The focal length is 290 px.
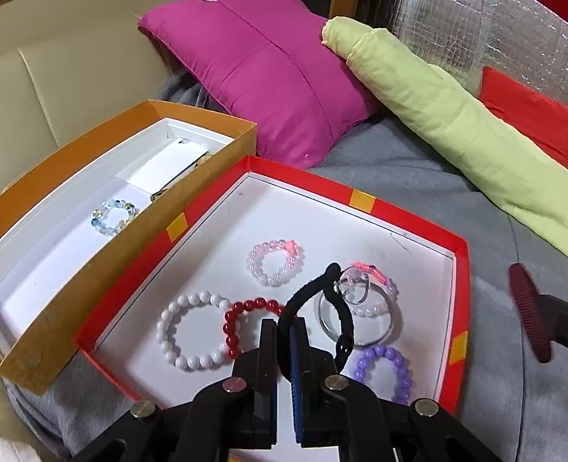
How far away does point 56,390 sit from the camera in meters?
0.159

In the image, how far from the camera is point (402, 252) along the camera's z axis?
0.285 metres

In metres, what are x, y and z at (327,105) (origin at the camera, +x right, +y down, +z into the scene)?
(0.066, -0.190, 0.410)

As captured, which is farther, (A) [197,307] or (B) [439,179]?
(B) [439,179]

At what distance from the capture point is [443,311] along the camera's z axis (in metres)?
0.238

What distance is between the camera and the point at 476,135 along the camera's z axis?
377 millimetres

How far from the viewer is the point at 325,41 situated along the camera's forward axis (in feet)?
1.338

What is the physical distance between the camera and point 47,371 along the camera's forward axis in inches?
6.04

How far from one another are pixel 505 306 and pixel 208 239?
33.9 cm

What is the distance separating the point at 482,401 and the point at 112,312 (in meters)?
0.325

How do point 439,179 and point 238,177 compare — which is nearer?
point 238,177

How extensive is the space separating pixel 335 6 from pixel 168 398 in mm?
964

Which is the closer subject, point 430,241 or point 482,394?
point 482,394

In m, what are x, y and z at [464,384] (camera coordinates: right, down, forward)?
(0.156, 0.128, 0.190)

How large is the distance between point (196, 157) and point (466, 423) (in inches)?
16.23

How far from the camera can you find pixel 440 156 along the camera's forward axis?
462 millimetres

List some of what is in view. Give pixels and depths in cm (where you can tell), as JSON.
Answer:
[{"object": "black hair band", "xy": [343, 306]}, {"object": "red box", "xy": [462, 306], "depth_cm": 22.1}]

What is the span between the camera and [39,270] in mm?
223
